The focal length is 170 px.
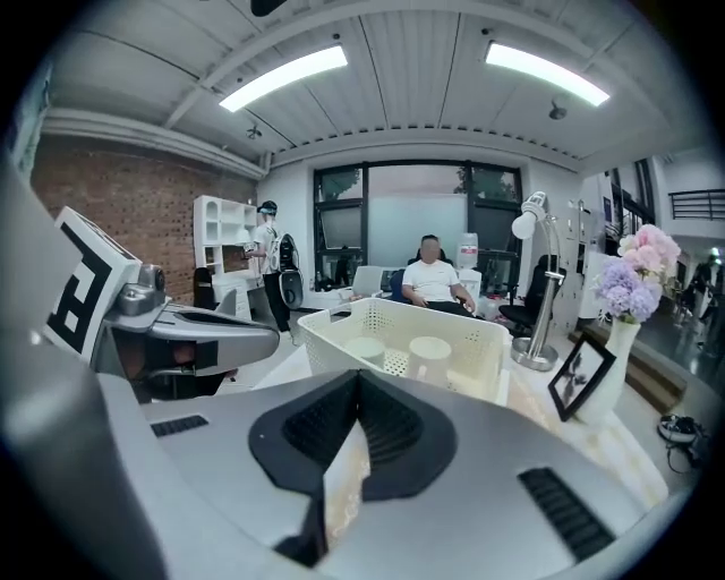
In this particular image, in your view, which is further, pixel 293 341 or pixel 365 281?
pixel 365 281

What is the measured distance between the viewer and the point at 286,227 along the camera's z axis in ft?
8.941

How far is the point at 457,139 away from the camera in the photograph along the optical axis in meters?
1.769

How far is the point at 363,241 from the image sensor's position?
9.120ft

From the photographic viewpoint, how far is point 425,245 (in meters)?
1.659

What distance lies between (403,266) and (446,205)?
119.9 centimetres

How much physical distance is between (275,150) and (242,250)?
6.083 ft

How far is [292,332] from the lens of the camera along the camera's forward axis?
224.7 centimetres

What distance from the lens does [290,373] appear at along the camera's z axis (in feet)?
1.224

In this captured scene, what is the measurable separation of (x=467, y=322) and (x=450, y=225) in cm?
259.8

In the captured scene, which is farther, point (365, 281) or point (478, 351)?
point (365, 281)

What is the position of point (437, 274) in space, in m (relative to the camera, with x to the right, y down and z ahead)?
(0.754, -0.135, 1.645)

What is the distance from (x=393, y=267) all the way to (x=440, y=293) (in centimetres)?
126.1

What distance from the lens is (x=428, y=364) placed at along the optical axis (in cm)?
27.6

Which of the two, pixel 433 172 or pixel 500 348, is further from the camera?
pixel 433 172

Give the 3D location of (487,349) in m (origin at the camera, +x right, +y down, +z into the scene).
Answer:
(0.259, 0.128, 0.299)

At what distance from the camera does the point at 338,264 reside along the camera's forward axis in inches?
119.97
